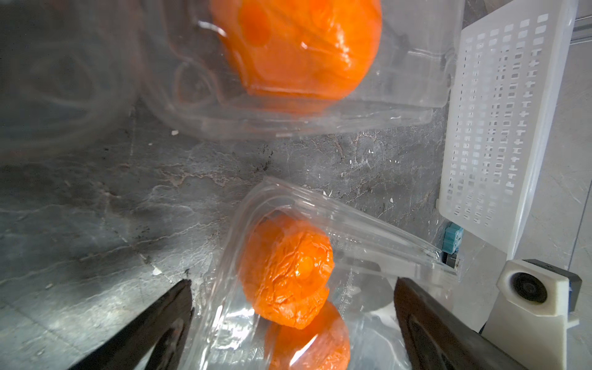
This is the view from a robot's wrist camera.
Prompt: Tell me the along-axis distance from the gripper's tips to the white perforated basket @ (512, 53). Tell me briefly.
Response: About 22.0 cm.

Prompt: In order to align with the white perforated basket, should the arm translate left or right? Tell me briefly.
Response: Pretty sure it's right.

Prompt: As the gripper's camera sees it, which way, up or down, to aim at the white perforated basket? Tell me briefly.
Response: Looks like up.

